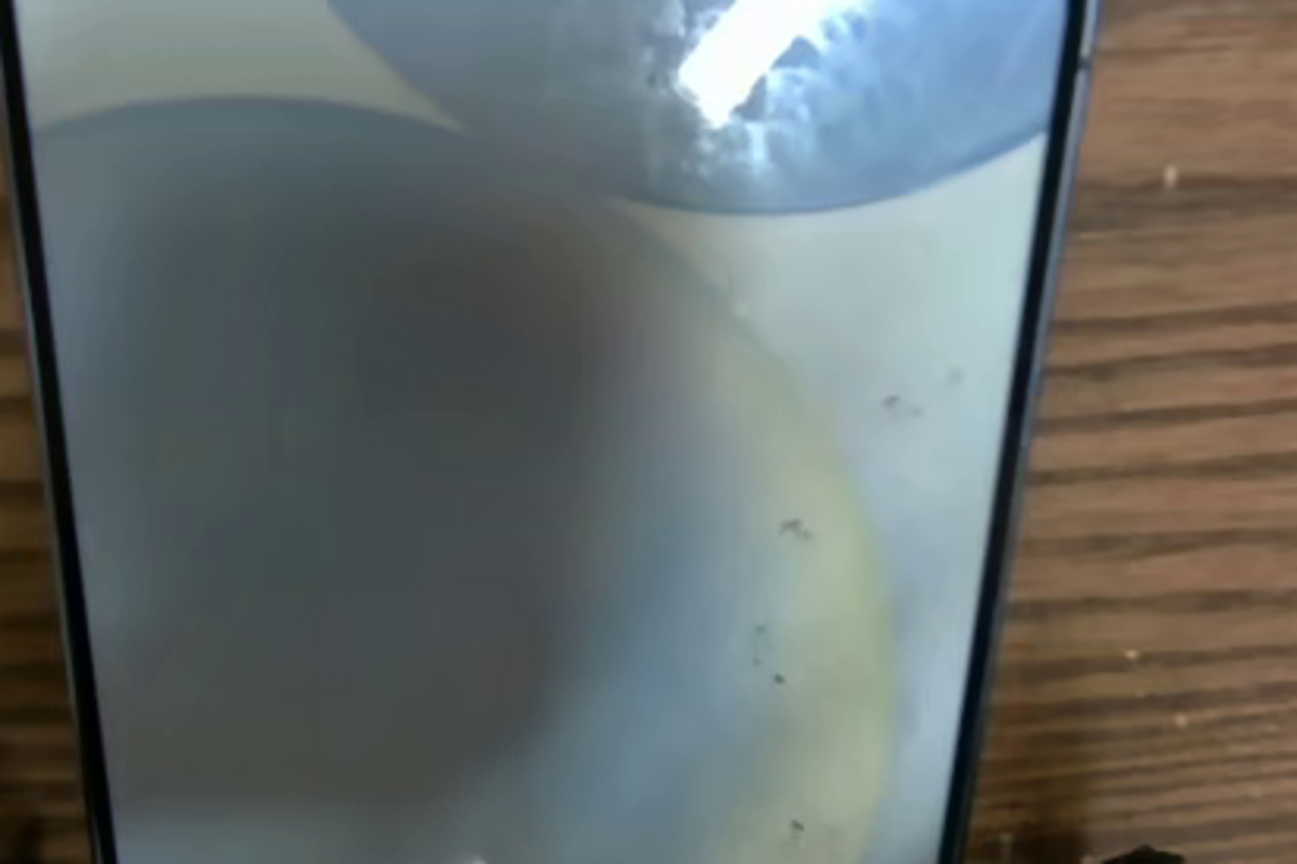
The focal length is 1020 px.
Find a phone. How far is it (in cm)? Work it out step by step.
Pixel: (538, 281)
Edge pixels: (61, 559), (1003, 559)
Size in the image = 1003 − 61 = 942 px
True size ≈ 7.6 cm
Depth = focal length × true size / size in the image = 1020 × 7.6 / 942 = 8.2 cm
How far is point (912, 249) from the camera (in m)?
0.075
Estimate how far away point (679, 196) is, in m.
0.074
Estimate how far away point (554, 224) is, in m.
0.074
